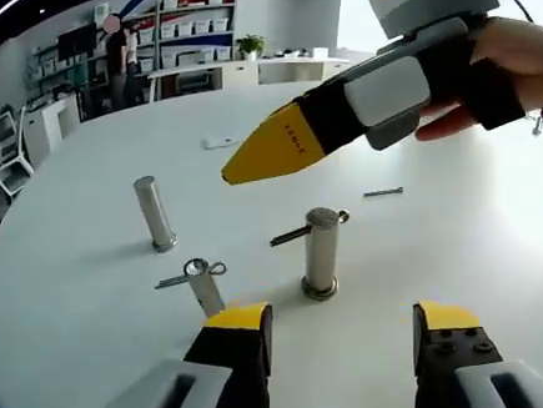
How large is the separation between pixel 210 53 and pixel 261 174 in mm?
5316

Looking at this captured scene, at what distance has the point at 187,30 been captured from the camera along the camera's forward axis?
4037 millimetres

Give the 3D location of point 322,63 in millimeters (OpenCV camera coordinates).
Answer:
(567, -1771, 2953)

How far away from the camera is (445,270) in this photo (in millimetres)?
179

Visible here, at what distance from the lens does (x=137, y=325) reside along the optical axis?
16.3 centimetres

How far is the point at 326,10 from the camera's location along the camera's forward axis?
12.416 ft

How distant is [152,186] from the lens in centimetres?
20.2

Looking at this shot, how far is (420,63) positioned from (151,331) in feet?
0.73

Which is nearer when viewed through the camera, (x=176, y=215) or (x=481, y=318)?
(x=481, y=318)

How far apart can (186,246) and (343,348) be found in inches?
6.22

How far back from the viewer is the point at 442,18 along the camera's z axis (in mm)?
82

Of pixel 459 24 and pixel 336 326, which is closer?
pixel 459 24

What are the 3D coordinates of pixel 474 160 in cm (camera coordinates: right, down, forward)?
(34.5, -7.4, 35.3)

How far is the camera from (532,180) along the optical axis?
0.933 ft

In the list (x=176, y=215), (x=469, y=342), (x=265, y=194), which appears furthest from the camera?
(x=265, y=194)

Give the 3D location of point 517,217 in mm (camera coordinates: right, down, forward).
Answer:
(289, 22, 216)

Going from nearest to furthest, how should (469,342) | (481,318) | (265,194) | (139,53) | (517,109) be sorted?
(469,342), (517,109), (481,318), (265,194), (139,53)

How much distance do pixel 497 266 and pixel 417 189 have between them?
0.14 meters

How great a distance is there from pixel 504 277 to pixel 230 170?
233 mm

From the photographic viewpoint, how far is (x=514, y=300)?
13.4 cm

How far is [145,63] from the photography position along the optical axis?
4044 millimetres

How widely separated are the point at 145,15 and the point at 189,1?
907 mm
